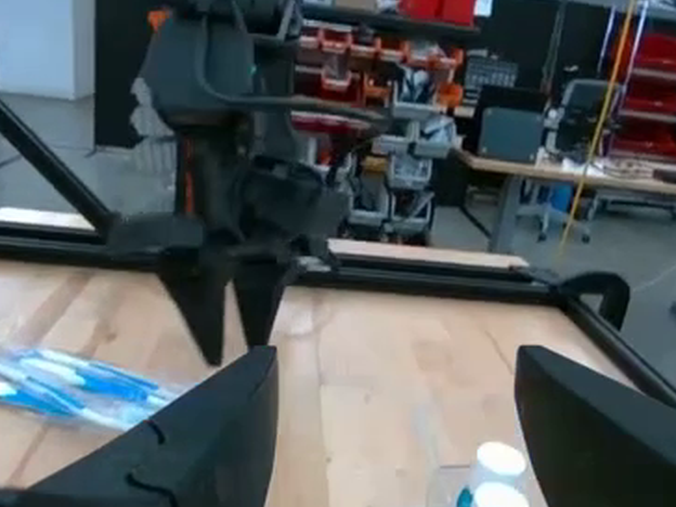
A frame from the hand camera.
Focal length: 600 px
Query: depth of the spot at pixel (450, 288)
Report lengths in m. Leave out the unit.
Result: 0.70
Query: Measure the straight-line distance from the spot at pixel (121, 169) to the spot at pixel (403, 220). Report lengths in m. Leave out the unit.
Result: 2.02
Query: Please tell me the depth of the spot at pixel (403, 220) as seen from the camera. Report lengths in m. Leave out the unit.
Result: 2.33
Query: Is the spot at pixel (327, 78) more remote from the camera than the spot at pixel (121, 169)?
Result: no
Query: Give the depth of the spot at pixel (398, 6) relative to the camera. Report lengths in m. Leave out the unit.
Result: 2.18
Query: Determine the distance from the spot at pixel (597, 340) to the spot at pixel (398, 6). Report lengths in m. Leave out the unit.
Result: 1.83
Query: Has the spot at pixel (249, 298) got more than 1 metre of space between it and the camera?
Result: no
Query: Give me the range from the camera to the spot at pixel (597, 340). Report lengths in m. Leave out the unit.
Result: 0.64
